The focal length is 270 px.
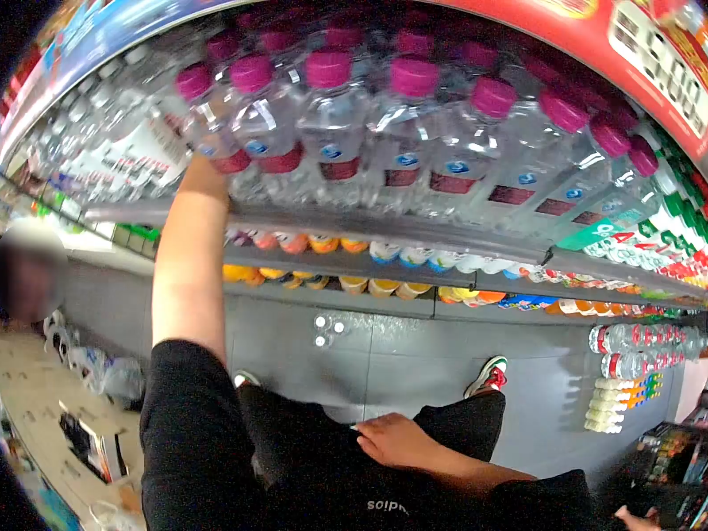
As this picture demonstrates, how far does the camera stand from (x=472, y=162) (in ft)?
0.638

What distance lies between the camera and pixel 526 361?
1081 millimetres

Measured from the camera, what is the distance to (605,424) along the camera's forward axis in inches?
29.56

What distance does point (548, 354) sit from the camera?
1065 mm

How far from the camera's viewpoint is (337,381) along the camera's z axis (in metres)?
1.040

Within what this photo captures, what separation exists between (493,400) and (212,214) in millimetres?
755

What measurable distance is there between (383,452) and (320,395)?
75.2 centimetres

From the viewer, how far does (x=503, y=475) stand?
0.271m

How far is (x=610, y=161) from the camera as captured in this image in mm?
139

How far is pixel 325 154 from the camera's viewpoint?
0.702 ft

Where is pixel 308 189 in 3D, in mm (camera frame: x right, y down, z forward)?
(-52, -85, 295)

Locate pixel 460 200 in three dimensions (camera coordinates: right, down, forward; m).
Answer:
(0.113, -0.070, 0.268)

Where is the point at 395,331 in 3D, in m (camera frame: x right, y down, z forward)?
(0.167, 0.272, 1.086)

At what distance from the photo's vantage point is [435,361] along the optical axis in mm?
1063

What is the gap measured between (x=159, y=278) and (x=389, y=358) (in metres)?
0.975
